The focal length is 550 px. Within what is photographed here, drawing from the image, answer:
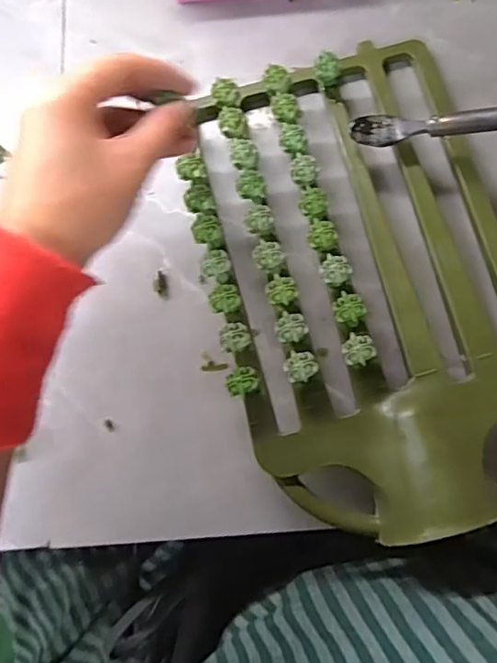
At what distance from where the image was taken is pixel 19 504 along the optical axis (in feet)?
1.357

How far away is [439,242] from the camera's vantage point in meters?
0.361

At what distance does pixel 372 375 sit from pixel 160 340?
0.154 m

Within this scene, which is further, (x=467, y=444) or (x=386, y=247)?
(x=386, y=247)

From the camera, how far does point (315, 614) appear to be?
0.372 metres

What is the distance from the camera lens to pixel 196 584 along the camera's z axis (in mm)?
450

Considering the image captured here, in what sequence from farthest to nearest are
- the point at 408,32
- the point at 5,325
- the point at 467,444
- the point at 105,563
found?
the point at 105,563 → the point at 408,32 → the point at 467,444 → the point at 5,325

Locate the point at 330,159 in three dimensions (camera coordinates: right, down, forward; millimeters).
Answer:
(62, -132, 398)

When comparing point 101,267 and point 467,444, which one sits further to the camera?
point 101,267

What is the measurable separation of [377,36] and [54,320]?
0.327 metres

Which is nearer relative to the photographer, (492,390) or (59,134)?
(59,134)

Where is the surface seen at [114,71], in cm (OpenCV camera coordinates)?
(-6.9, -13.4, 27.2)

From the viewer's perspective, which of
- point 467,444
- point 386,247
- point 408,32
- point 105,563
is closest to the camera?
point 467,444

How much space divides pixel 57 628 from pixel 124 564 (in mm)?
75

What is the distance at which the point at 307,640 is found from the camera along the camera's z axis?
36.6 centimetres

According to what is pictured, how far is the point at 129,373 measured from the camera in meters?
0.409

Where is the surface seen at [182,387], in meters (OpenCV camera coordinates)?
(-0.045, 0.036, 0.405)

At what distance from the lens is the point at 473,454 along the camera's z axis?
32.4cm

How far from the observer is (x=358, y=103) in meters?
0.397

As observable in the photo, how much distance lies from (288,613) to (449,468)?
0.501 feet

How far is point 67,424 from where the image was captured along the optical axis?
16.36 inches

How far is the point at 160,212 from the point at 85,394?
142 mm

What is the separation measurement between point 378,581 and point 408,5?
1.395 ft
